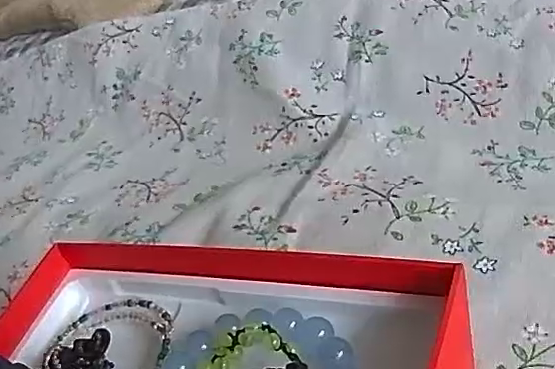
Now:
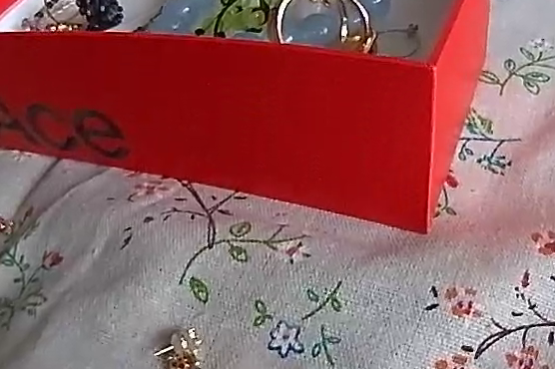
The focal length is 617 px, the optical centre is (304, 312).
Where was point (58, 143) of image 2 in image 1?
out of view
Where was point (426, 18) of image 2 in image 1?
out of view
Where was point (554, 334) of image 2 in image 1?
out of view
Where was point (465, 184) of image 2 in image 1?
out of view
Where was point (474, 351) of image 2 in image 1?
out of view
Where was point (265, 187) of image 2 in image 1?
out of view
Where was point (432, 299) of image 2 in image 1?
out of view
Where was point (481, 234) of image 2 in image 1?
out of view
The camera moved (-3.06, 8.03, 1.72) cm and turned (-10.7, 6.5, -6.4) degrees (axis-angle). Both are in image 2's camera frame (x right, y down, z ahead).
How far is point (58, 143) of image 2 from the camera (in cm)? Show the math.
Match in image 1: out of view, so can't triangulate
Estimated depth ~ 20.0 cm
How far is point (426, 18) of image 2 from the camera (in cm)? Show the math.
Match in image 1: out of view, so can't triangulate
Estimated depth ~ 15.9 cm
